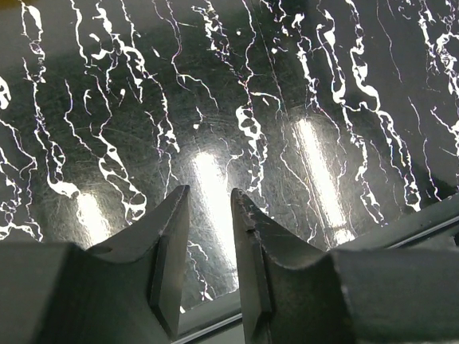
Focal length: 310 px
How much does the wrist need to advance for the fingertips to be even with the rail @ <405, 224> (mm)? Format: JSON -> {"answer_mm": 114}
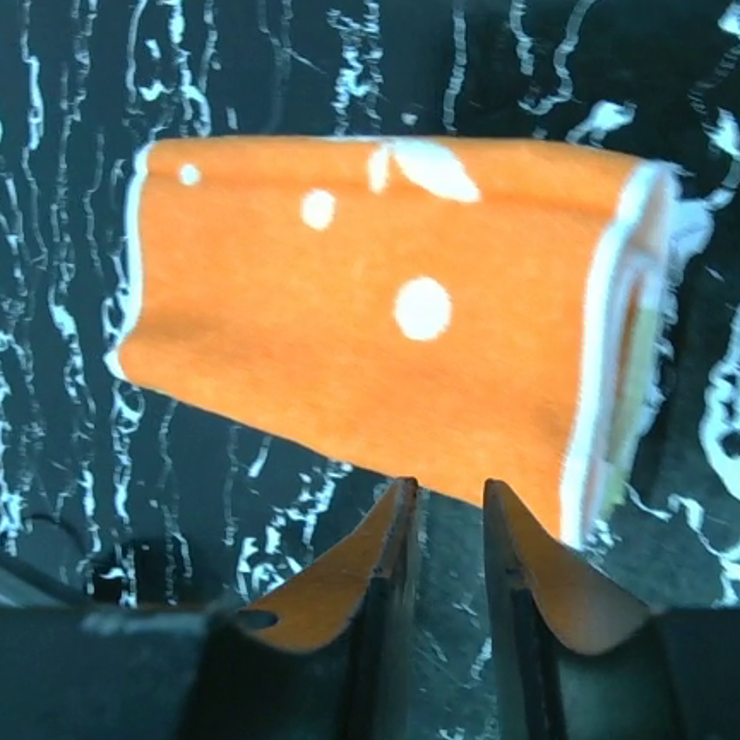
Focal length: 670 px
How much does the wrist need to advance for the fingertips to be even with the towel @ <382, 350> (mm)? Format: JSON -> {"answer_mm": 110}
